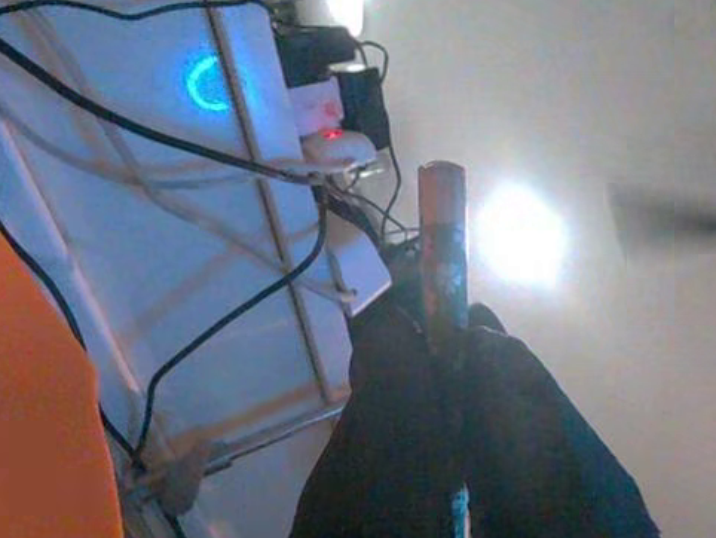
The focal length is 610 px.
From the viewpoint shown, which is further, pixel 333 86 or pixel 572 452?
pixel 333 86

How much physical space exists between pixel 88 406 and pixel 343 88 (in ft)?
1.397

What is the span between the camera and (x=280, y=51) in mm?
540

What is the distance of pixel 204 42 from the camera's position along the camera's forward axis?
1.538 feet

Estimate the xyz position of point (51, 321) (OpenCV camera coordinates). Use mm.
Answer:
(-120, 21, 241)

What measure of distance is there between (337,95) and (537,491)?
21.71 inches

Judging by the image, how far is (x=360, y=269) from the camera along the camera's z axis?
55.8cm

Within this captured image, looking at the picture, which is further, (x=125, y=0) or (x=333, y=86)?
(x=333, y=86)

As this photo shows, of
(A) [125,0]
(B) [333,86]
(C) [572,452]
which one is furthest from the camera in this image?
(B) [333,86]

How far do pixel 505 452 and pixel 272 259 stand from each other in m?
0.505

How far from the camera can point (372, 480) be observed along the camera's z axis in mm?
63

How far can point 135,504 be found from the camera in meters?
0.551

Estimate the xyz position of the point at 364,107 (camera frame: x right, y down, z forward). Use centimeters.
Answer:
(0.6, -15.5, 60.0)

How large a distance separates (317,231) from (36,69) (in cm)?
24.4

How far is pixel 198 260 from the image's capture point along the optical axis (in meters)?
0.537

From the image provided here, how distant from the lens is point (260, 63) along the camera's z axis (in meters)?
0.482

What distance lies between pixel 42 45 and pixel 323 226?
0.802ft

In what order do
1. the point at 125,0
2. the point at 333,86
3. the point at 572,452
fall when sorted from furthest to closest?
the point at 333,86 > the point at 125,0 > the point at 572,452

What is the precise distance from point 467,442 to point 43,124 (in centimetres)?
47.5

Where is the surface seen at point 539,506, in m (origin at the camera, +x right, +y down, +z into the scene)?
(0.019, 0.025, 0.061)

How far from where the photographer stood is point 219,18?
0.461 m

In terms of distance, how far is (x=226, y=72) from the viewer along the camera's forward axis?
1.576ft
